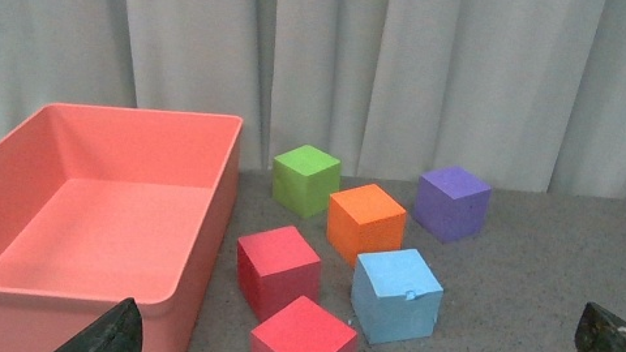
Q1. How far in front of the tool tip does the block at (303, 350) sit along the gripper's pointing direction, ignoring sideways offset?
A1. Approx. 206 mm.

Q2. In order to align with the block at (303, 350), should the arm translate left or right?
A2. Left!

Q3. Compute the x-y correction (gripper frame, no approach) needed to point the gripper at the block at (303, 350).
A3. 11 mm left, 200 mm down.

